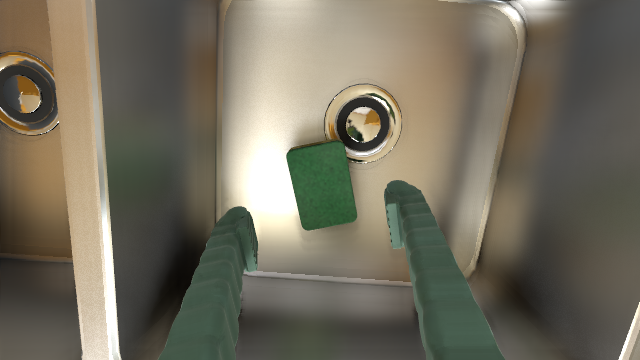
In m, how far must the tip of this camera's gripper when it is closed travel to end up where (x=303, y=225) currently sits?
0.108

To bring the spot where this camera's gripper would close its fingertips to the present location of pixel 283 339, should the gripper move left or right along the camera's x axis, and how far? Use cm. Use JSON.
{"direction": "left", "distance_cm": 3.6}

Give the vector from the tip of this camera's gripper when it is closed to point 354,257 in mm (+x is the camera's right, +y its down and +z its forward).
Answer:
(44, 69, 149)

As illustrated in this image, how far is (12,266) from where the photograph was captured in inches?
14.10

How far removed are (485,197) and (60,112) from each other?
40.9cm

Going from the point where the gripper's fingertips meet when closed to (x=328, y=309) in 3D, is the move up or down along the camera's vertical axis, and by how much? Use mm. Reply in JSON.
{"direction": "down", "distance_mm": 116}

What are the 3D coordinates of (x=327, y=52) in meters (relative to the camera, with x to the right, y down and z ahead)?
(0.008, -0.141, 0.326)

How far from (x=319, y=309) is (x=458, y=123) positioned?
26.7 centimetres

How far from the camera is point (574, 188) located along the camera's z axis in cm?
26.0

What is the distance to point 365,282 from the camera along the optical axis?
38.6 cm

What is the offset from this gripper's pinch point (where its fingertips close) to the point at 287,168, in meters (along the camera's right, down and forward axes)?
(-0.039, -0.045, 0.122)

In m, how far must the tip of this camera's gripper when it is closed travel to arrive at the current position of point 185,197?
0.140

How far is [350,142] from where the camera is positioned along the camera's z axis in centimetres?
34.8

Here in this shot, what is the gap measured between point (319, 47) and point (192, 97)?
0.145 metres

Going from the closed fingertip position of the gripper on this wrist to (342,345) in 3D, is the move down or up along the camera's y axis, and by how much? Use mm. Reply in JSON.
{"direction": "down", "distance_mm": 131}

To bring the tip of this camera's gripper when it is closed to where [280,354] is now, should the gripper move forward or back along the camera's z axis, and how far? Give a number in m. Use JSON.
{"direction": "forward", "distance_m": 0.041}

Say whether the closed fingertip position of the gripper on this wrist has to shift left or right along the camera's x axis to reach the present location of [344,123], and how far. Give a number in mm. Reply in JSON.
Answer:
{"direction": "right", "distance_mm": 28}

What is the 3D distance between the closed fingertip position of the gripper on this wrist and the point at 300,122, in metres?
0.149

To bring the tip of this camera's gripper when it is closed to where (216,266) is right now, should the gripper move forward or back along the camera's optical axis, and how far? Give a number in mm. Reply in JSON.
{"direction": "back", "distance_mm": 84}

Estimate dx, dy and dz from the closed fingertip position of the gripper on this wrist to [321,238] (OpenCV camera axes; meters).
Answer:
(0.002, 0.043, 0.142)
